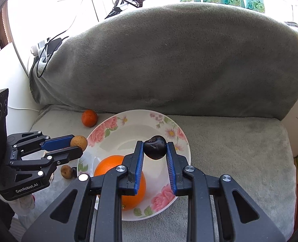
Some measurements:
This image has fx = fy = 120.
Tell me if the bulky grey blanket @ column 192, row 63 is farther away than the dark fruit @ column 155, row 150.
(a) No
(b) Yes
(b) Yes
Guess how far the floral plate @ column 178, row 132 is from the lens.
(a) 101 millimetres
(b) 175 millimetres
(b) 175 millimetres
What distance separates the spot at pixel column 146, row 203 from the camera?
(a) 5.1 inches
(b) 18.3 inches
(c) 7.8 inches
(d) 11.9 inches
(a) 5.1 inches
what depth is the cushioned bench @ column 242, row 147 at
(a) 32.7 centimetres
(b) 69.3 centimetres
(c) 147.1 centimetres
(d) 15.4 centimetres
(d) 15.4 centimetres
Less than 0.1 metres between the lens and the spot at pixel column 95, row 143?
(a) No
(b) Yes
(a) No
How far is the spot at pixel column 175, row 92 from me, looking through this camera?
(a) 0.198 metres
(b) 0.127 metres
(a) 0.198 metres
